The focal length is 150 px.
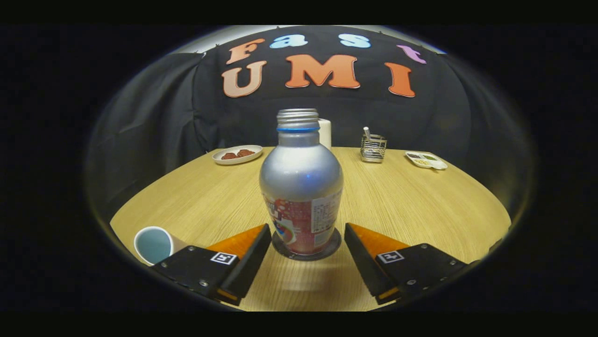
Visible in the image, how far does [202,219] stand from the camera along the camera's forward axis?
0.232m

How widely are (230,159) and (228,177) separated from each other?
0.123 metres

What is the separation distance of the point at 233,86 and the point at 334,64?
22.77 inches

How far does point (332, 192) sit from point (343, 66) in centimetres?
76.6

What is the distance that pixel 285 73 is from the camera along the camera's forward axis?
612 millimetres

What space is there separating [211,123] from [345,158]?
862 mm

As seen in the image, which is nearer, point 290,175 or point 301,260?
point 290,175

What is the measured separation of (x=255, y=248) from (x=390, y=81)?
87.2 cm

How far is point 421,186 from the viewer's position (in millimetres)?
290

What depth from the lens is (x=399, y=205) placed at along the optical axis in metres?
0.235

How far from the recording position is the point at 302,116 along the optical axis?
0.321ft

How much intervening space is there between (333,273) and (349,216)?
0.117 m

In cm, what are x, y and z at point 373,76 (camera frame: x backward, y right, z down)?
(-53.8, 34.5, -53.6)

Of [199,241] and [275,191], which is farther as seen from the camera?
[199,241]

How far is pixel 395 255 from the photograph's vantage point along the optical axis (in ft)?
0.219

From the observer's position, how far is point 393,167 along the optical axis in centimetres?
41.4

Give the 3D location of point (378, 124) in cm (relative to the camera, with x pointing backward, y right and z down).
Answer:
(-66.5, 38.0, -27.2)

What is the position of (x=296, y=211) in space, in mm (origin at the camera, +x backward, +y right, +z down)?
(-107, -5, 34)

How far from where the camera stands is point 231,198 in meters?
0.304

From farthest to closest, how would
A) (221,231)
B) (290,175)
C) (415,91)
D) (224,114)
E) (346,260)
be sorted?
(224,114), (415,91), (221,231), (346,260), (290,175)

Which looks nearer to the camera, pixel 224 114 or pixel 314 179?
pixel 314 179

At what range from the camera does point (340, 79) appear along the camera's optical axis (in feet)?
1.924

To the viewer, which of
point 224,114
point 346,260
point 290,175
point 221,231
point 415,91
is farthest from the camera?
point 224,114
